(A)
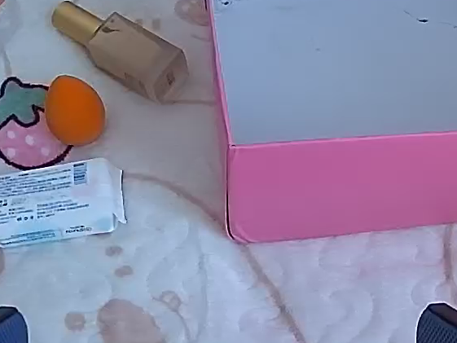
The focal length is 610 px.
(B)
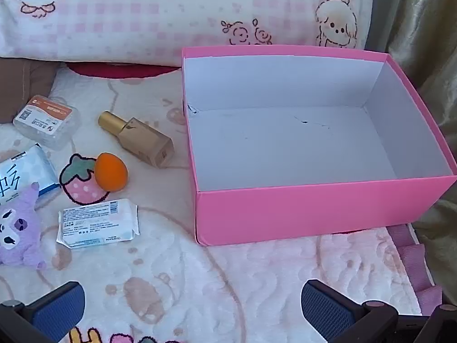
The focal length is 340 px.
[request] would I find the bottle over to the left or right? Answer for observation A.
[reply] left
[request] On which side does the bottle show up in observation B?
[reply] left
